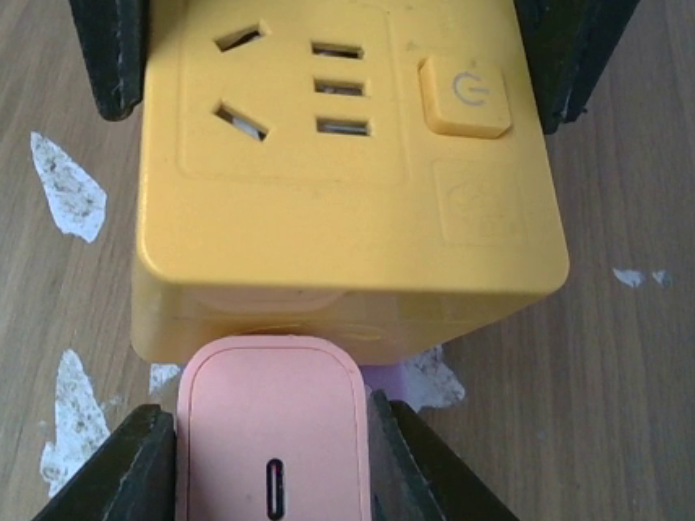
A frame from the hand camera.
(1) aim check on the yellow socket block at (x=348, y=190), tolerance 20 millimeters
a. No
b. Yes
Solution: a
